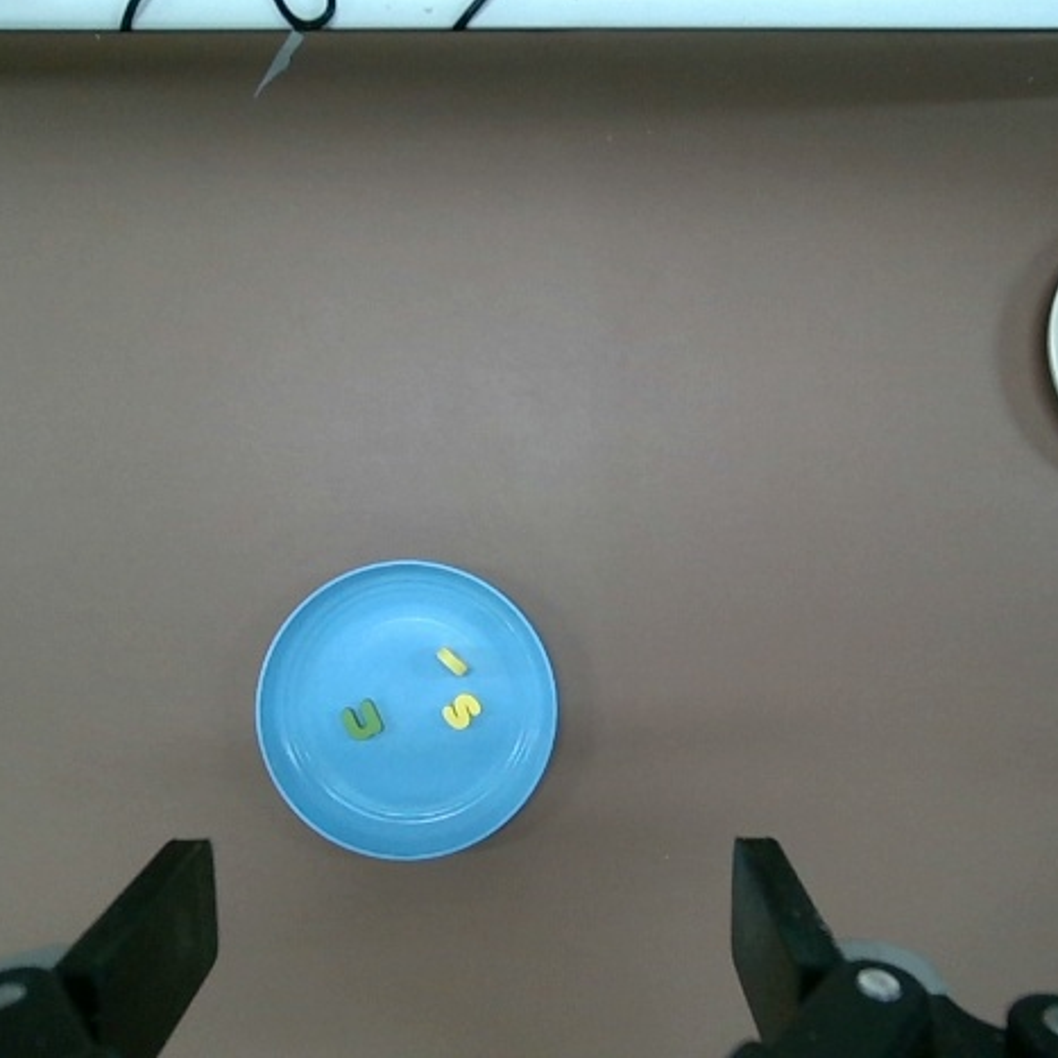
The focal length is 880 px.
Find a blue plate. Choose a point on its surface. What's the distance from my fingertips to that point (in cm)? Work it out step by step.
Where the fingertips would meet: pixel (477, 856), depth ~ 16.4 cm
Blue plate: pixel (417, 791), depth ~ 59.7 cm
Ahead = object depth - fingertip depth = 59.7 - 16.4 = 43.3 cm
Right of the fingertips ~ -6.8 cm
Down from the fingertips ~ 11.9 cm
Distance = sqrt(ahead**2 + right**2 + down**2) = sqrt(43.3**2 + (-6.8)**2 + 11.9**2) = 45.4 cm
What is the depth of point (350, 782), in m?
0.595
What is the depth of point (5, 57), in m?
0.600
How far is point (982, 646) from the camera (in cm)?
61.9
